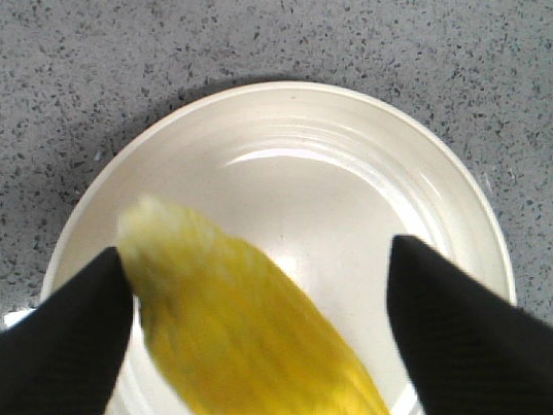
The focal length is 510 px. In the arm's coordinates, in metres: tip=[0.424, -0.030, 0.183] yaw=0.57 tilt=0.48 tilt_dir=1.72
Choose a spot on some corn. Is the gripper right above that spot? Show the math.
Corn: pixel (243, 345)
Spot straight below the gripper: (250, 266)
Offset right in the picture ≈ -0.003 m
Offset up in the picture ≈ -0.017 m
Picture right, in the arm's axes = (cos(yaw), sin(yaw)) = (cos(0.57), sin(0.57)) = (0.842, 0.540)
Picture up, in the arm's axes = (-sin(yaw), cos(yaw)) = (-0.540, 0.842)
Move = offset right · picture right + offset up · picture up = -0.003 · (0.842, 0.540) + (-0.017) · (-0.540, 0.842) = (0.007, -0.016) m
New position = tip + move = (0.424, -0.030) + (0.007, -0.016) = (0.431, -0.046) m
Length of the move = √(0.007² + (-0.016)²) = 0.017 m
Lined up (within 0.02 m)? 0.017 < 0.02, so yes
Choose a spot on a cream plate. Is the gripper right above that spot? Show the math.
Cream plate: pixel (314, 172)
Spot straight below the gripper: (250, 266)
Offset right in the picture ≈ 0.050 m
Offset up in the picture ≈ 0.025 m
Picture right, in the arm's axes = (cos(yaw), sin(yaw)) = (cos(0.57), sin(0.57)) = (0.842, 0.540)
Picture up, in the arm's axes = (-sin(yaw), cos(yaw)) = (-0.540, 0.842)
Move = offset right · picture right + offset up · picture up = 0.050 · (0.842, 0.540) + 0.025 · (-0.540, 0.842) = (0.029, 0.048) m
New position = tip + move = (0.424, -0.030) + (0.029, 0.048) = (0.453, 0.018) m
Length of the move = √(0.029² + 0.048²) = 0.056 m
Lined up (within 0.02 m)? 0.056 ≥ 0.02, so no
